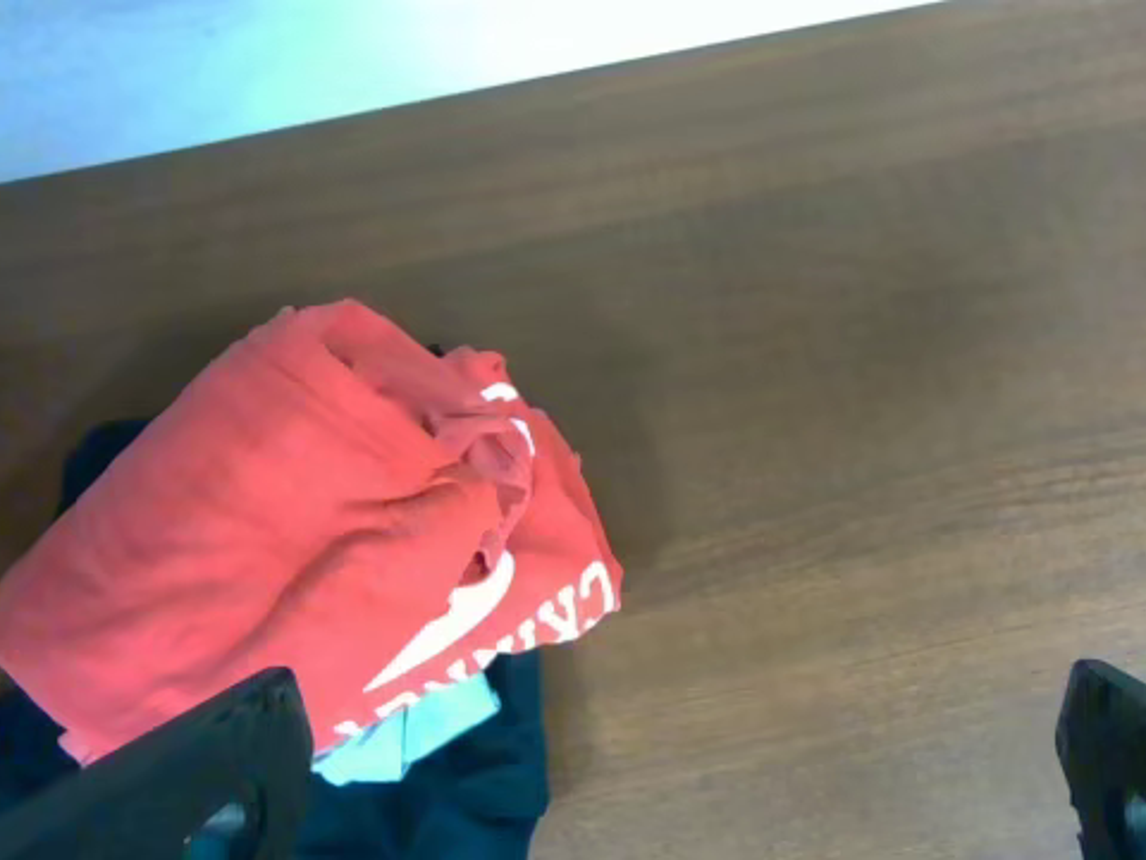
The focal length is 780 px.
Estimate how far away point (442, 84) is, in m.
0.607
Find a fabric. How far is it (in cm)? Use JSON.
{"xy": [344, 502], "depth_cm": 37.0}
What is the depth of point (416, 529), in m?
0.361
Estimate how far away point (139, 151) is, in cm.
60.1
